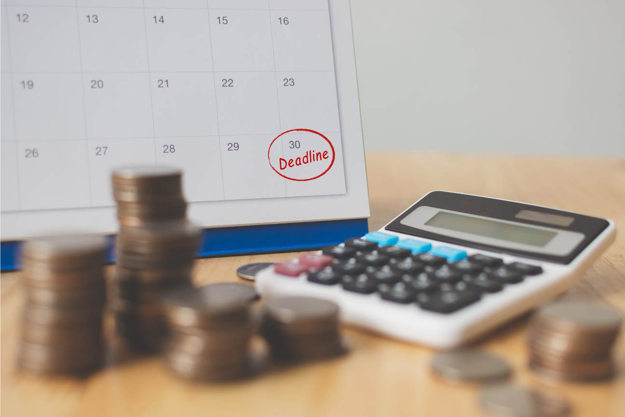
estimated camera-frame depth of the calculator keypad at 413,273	0.31 m
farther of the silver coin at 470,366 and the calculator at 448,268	the calculator
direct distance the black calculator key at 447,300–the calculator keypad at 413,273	0.03 m
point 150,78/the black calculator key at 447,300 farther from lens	point 150,78
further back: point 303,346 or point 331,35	point 331,35
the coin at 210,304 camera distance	0.26 m
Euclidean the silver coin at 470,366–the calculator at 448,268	0.05 m
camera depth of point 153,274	0.27 m
